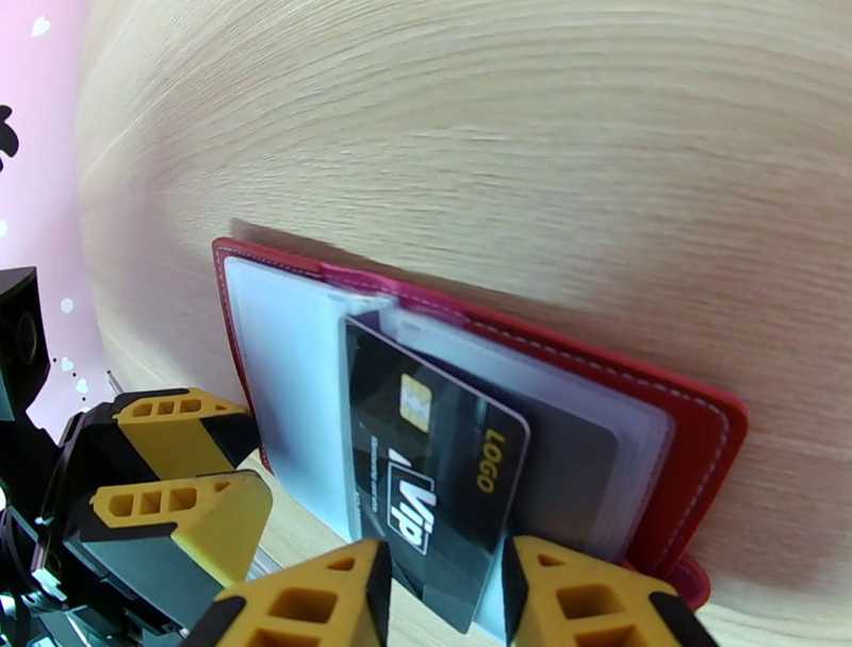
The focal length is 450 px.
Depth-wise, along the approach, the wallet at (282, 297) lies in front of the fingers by 2.1 in.
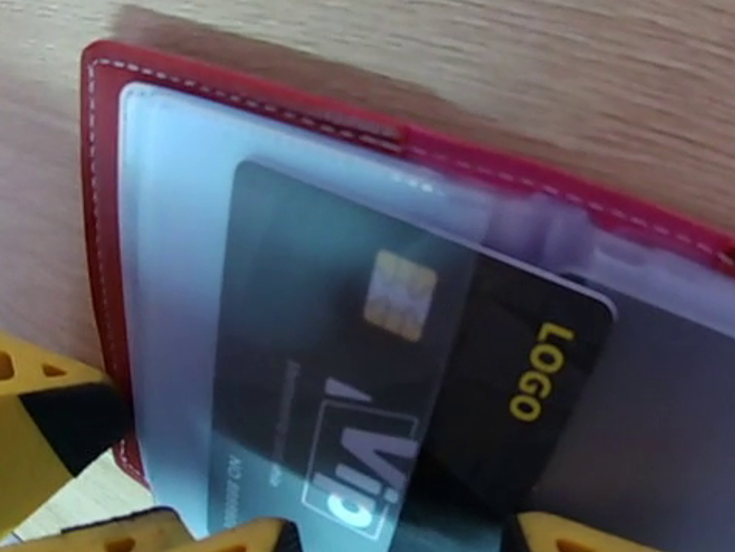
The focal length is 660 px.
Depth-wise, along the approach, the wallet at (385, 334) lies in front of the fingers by 0.5 in.
